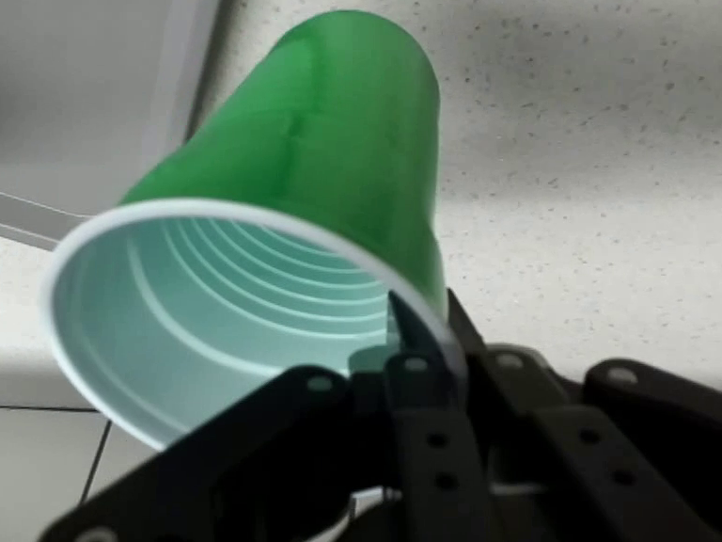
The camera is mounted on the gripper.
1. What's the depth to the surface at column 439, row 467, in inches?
About 3.6 in.
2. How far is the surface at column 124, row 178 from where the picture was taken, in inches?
About 14.1 in.
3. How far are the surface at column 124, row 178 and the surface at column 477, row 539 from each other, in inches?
About 12.7 in.
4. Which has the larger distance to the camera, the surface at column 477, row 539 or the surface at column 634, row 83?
The surface at column 634, row 83.
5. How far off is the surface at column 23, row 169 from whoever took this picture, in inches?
About 14.1 in.
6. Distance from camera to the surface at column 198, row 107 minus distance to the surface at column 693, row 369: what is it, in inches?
About -5.1 in.
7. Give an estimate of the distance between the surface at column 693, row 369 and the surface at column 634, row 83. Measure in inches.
About 8.9 in.
